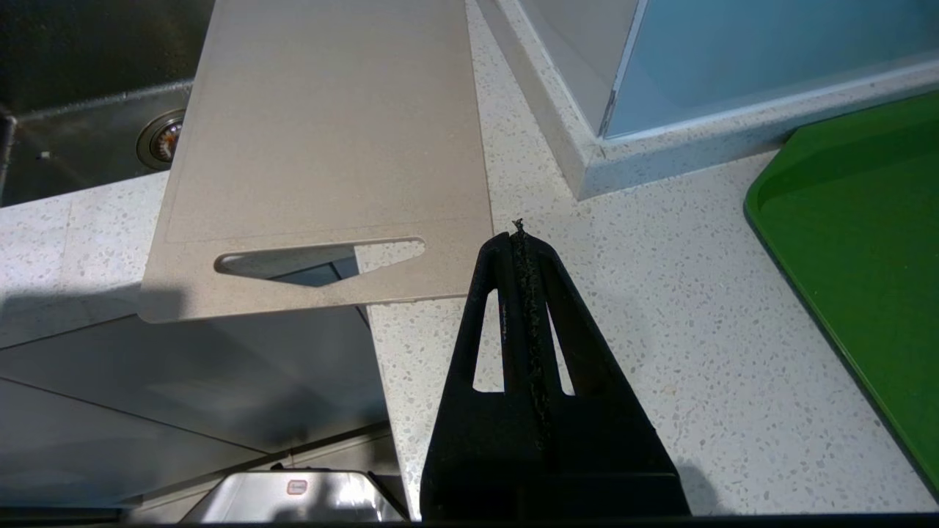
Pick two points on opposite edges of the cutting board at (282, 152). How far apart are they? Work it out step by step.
True size ≈ 25.1 cm
Edge pixels: (173, 162), (480, 136)
Size in pixels = √((480 - 173)² + (162 - 136)²) = 308 px
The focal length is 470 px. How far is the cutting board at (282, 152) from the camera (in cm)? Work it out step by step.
Depth = focal length × true size / size in pixels = 470 × 25.1 / 308 = 38.3 cm
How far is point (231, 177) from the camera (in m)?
0.376
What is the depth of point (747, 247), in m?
0.344
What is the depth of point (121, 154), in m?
0.679
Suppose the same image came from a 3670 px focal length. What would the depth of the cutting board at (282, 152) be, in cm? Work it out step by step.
Depth = focal length × true size / size in pixels = 3670 × 25.1 / 308 = 299.1 cm
